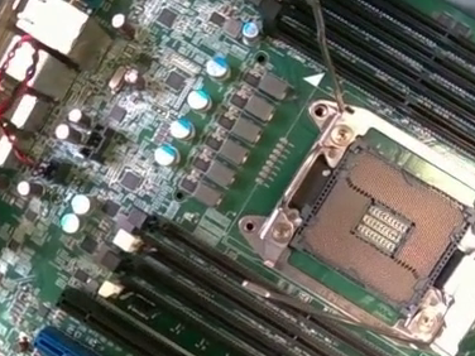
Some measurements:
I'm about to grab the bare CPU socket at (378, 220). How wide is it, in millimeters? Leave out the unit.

58

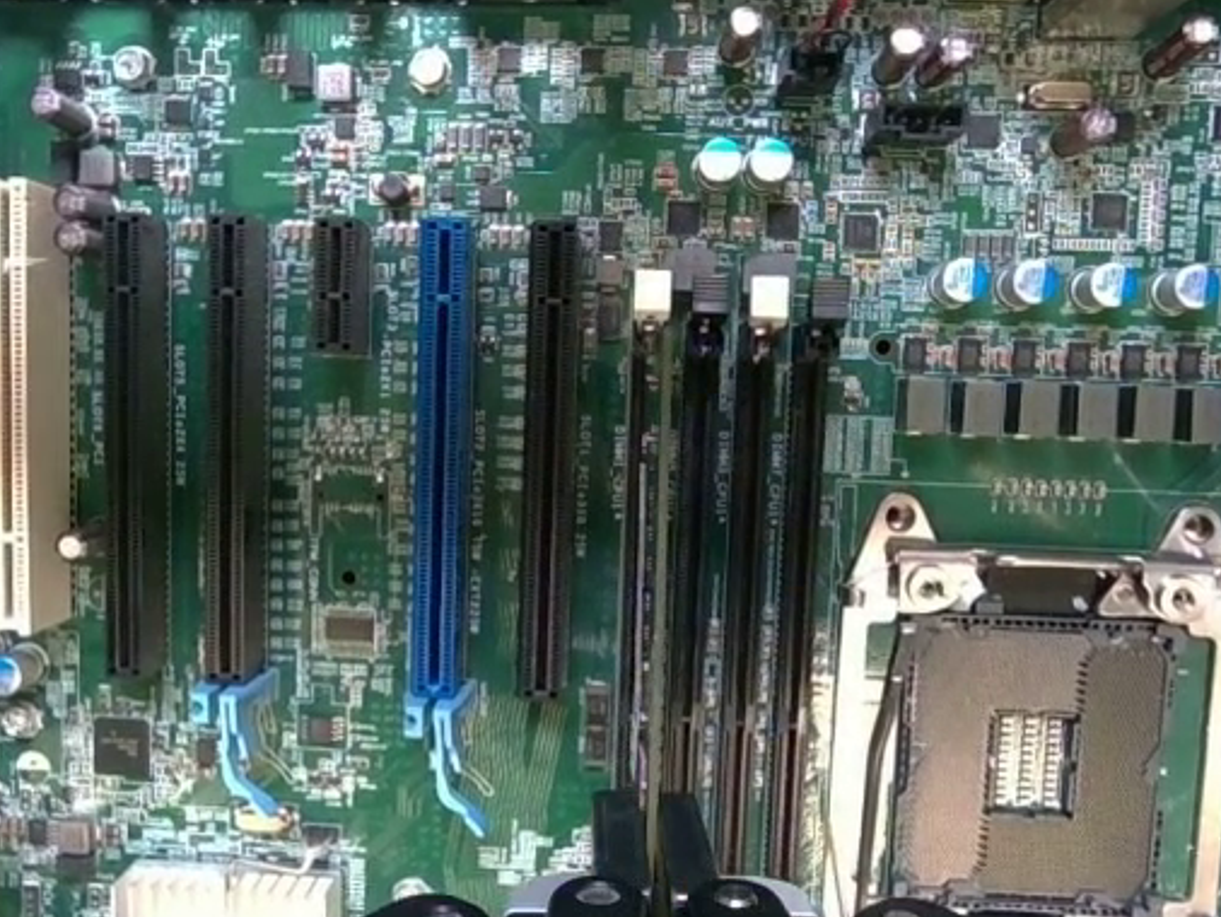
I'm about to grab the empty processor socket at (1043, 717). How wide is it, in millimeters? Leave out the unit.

49

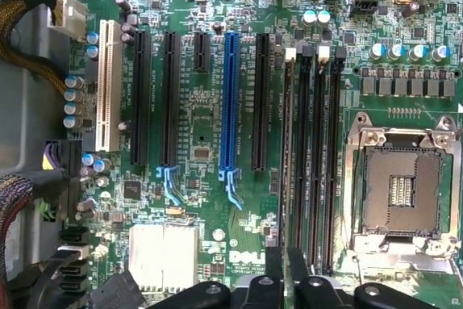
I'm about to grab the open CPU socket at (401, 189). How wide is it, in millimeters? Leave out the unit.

76

